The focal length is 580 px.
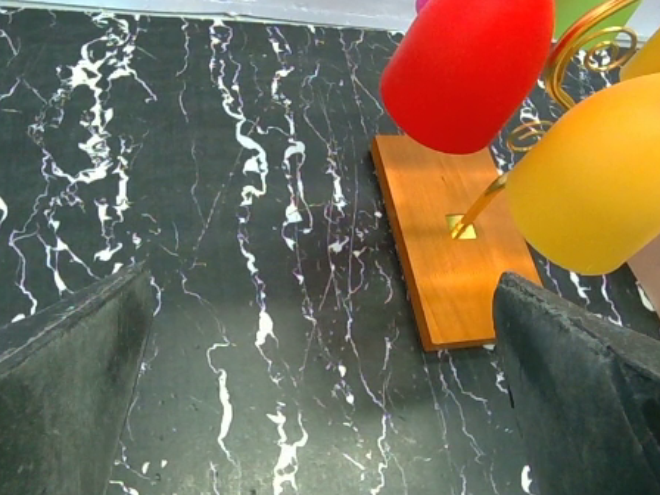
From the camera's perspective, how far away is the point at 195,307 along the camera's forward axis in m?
0.45

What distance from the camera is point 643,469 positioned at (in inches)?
3.15

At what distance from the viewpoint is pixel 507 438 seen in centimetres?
45.6

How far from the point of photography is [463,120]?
12.83 inches

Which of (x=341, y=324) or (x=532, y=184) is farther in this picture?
(x=341, y=324)

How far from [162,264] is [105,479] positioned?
1.141 ft

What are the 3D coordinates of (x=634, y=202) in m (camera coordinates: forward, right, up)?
(0.274, 0.145, 0.022)

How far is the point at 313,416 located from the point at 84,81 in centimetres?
36.6

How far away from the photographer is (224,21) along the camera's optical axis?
61.3cm

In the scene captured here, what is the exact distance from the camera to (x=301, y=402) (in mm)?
432

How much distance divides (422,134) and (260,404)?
0.736 ft

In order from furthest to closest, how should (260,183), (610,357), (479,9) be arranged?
(260,183) → (479,9) → (610,357)

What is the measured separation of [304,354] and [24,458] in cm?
36.5

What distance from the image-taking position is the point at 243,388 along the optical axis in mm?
426

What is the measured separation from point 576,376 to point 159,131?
0.48 metres

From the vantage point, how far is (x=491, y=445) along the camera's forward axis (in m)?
0.45

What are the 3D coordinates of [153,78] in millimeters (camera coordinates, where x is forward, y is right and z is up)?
(550, -171, 164)

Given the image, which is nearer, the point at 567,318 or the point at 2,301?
the point at 567,318

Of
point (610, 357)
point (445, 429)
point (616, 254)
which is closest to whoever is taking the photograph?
point (610, 357)

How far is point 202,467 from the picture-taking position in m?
0.40

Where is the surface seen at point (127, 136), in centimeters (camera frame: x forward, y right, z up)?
(51.0, -18.2, 10.0)

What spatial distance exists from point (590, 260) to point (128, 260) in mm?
330

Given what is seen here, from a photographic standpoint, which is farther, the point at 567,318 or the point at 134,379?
the point at 134,379
